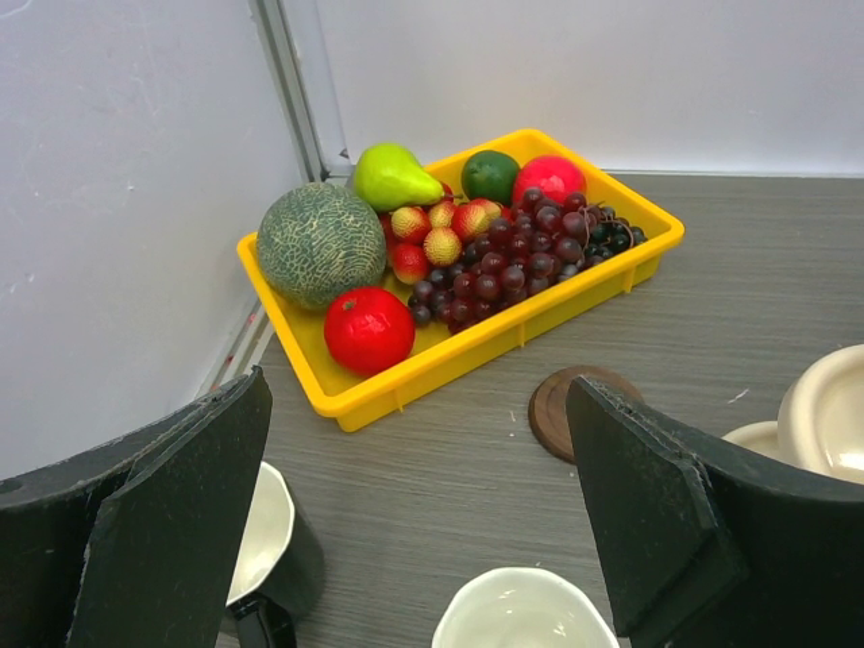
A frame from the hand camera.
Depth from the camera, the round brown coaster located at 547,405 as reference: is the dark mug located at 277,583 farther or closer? closer
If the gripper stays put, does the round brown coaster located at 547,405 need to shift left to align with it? yes
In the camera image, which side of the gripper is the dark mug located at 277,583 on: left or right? left
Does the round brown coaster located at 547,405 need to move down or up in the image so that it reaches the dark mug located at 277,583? down
